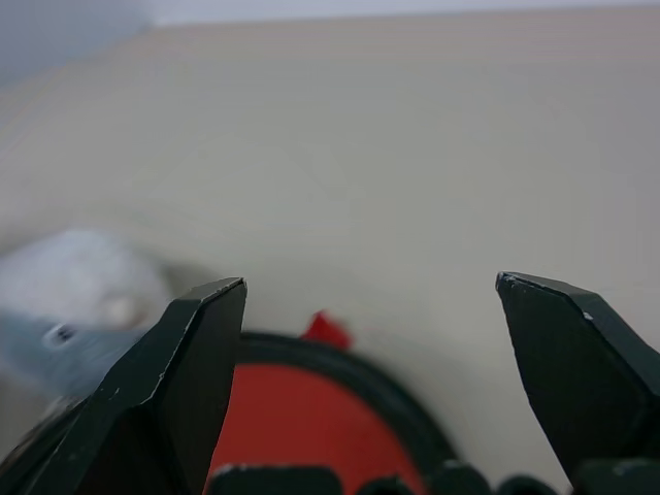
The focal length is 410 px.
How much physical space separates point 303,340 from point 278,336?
0.01m

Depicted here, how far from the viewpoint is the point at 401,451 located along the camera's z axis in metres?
0.15

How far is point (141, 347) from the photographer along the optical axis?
66mm

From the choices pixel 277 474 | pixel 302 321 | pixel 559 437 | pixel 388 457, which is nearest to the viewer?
pixel 277 474

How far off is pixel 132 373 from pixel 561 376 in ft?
0.25

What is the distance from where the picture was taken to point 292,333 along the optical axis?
0.21 meters

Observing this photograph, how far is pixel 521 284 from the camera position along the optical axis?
0.09 m

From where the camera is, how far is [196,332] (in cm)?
7.0

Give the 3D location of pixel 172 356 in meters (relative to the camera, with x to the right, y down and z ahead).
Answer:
(-0.024, 0.017, 0.064)

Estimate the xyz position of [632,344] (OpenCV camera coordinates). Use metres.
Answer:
(0.050, 0.016, 0.065)

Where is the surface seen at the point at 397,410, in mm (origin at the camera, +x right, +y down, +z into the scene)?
(29, 65, 160)

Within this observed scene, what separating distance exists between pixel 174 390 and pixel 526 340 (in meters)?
0.07

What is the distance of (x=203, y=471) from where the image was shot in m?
0.07

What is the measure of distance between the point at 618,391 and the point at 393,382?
116mm

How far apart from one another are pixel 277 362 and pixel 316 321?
0.03 m

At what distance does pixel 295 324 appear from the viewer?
0.21 metres

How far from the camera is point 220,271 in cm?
24.5

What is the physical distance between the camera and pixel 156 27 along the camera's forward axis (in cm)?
81.4

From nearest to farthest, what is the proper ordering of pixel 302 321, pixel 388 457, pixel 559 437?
1. pixel 559 437
2. pixel 388 457
3. pixel 302 321

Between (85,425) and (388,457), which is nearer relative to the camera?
(85,425)

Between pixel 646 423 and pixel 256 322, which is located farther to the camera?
pixel 256 322

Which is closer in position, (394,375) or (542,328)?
(542,328)
